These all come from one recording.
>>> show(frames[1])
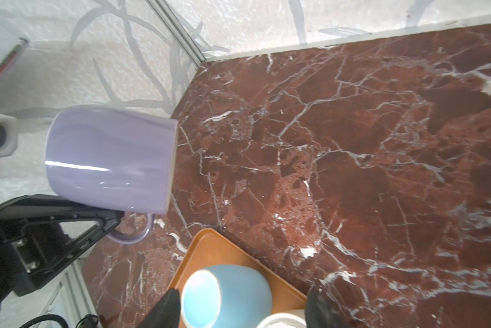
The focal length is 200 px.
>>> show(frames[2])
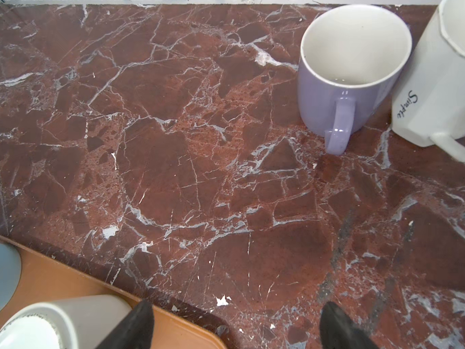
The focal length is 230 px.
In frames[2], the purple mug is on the right.
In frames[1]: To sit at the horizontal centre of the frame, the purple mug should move right.
